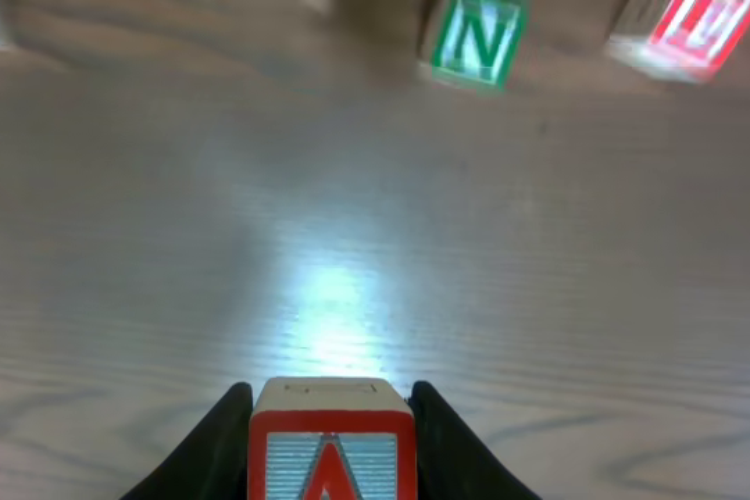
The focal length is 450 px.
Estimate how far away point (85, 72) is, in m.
0.201
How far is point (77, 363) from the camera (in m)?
0.264
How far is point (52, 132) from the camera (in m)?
0.212
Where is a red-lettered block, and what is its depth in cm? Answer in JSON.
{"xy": [331, 424], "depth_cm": 7.3}
